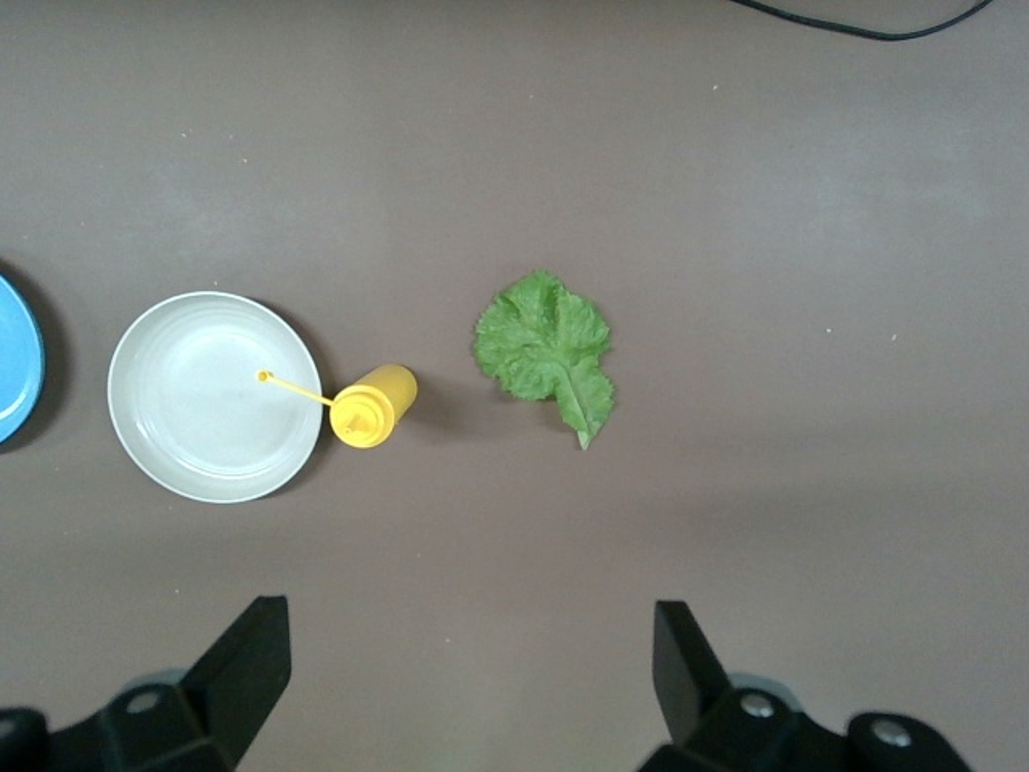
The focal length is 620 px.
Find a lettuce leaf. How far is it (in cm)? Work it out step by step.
Pixel: (541, 336)
Endpoints: (492, 304), (613, 394)
Size in the image = sqrt((613 - 492)^2 + (394 - 304)^2) = 151 px
True size: about 14.1 cm
Depth = focal length * true size / size in the image = 620 * 14.1 / 151 = 57.9 cm
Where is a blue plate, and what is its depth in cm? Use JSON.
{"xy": [20, 330], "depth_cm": 56.8}
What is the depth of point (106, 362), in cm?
58.9
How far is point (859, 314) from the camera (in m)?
0.588
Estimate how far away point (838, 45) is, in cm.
55.2
